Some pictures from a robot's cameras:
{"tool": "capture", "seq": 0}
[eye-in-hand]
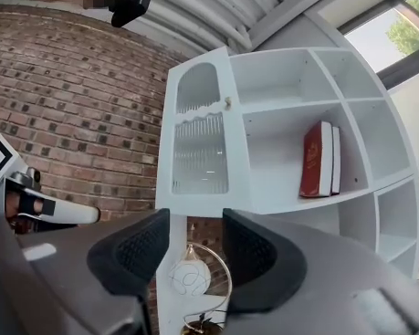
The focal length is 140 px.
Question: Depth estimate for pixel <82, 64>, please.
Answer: It's 18.1 inches away.

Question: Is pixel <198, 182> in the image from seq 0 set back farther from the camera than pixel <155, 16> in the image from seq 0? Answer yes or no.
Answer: No.

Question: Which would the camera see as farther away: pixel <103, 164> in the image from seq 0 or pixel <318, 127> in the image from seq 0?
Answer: I'd go with pixel <103, 164> in the image from seq 0.

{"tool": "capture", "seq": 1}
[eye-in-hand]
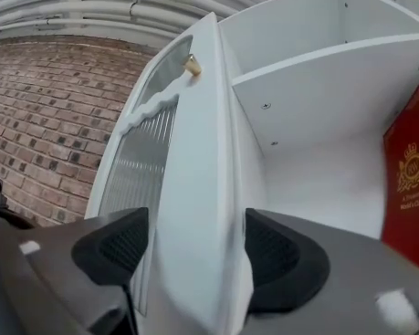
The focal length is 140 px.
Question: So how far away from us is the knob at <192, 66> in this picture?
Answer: Roughly 4.8 inches.

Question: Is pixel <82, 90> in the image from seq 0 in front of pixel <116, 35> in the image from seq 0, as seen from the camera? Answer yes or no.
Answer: Yes.

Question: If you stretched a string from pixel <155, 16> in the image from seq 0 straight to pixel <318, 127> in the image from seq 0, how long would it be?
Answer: Estimated: 50.9 inches.

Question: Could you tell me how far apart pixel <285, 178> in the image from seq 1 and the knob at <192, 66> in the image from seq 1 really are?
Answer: It's about 12.2 inches.

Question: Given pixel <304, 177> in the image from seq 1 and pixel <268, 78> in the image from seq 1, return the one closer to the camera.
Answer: Pixel <268, 78> in the image from seq 1 is closest.

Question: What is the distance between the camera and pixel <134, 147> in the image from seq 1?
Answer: Looks like 6.5 inches.

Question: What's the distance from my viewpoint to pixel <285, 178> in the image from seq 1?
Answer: 12.5 inches from the camera.

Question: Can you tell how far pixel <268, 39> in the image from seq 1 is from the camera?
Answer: The depth is 11.9 inches.

